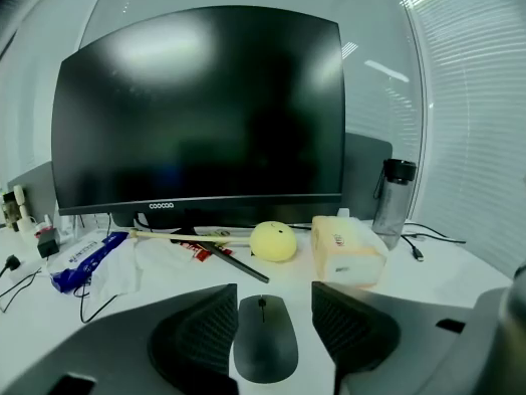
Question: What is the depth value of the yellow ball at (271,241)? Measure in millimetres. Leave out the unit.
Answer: 247

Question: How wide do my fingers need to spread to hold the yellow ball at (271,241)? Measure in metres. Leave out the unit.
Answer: 0.079

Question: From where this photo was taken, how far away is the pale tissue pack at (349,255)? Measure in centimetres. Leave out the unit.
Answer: 18.9

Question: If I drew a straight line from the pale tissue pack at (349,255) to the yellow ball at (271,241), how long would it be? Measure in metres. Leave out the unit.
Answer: 0.122

